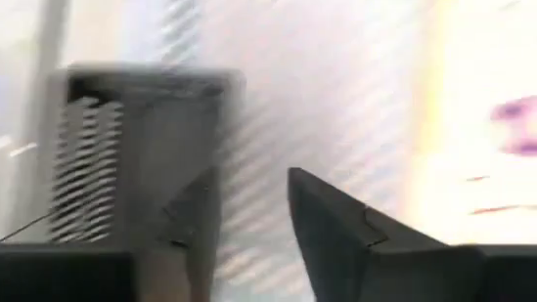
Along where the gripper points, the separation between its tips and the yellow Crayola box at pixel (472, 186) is 17.0 centimeters.
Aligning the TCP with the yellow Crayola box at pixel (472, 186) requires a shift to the right.
